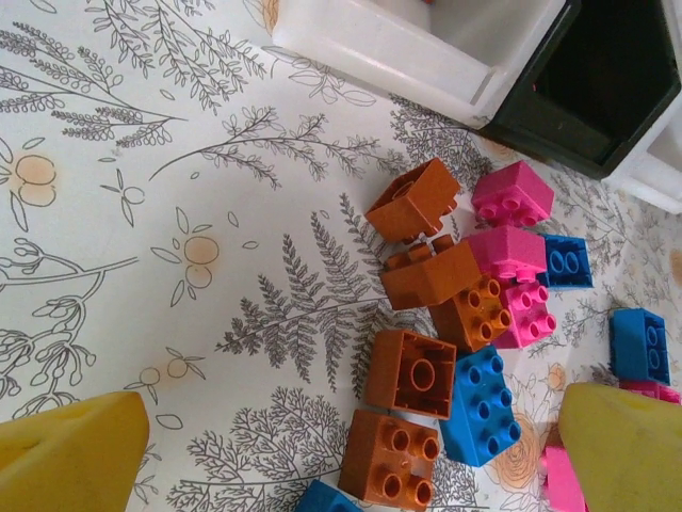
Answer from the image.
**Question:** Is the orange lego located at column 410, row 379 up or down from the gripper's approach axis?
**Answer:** Down.

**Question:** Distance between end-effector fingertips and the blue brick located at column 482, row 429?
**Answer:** 12.1 centimeters.

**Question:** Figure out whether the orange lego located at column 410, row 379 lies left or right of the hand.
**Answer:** Right.

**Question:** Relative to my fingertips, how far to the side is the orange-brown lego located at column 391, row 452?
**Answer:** Right 1.6 centimeters.

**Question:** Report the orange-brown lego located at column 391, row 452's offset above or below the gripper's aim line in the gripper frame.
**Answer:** Down 6.7 centimeters.

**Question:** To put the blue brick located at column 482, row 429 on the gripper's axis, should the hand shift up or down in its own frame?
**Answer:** Down.

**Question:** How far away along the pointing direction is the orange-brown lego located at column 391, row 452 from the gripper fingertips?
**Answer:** 4.3 centimeters.

